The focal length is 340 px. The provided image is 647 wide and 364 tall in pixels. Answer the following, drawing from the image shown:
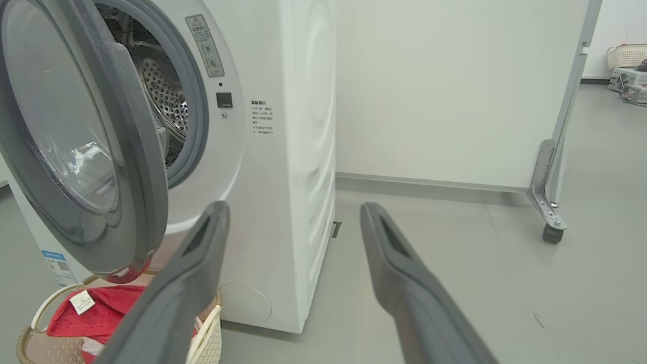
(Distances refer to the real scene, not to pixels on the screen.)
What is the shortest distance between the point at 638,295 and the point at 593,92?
2.353 metres

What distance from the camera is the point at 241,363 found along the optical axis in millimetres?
588

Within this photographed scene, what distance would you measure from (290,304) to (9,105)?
0.596 meters

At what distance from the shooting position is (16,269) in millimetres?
826

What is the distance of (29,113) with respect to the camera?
52.0 cm

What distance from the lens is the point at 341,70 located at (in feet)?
3.325

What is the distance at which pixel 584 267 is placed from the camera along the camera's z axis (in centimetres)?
84.2

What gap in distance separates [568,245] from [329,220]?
620mm

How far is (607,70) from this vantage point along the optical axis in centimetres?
281.0

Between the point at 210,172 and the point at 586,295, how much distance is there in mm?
823

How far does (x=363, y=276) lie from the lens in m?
0.822

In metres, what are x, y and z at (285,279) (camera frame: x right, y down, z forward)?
(-0.069, 0.169, 0.568)

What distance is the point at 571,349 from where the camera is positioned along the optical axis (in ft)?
2.085

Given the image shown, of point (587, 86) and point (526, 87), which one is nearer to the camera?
point (526, 87)

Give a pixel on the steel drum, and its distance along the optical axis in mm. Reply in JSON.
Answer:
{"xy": [158, 86], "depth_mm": 488}

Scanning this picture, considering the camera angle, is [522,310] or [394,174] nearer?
[522,310]

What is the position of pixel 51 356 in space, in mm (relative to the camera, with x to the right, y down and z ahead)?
(-457, 292, 481)

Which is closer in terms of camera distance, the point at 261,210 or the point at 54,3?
the point at 54,3
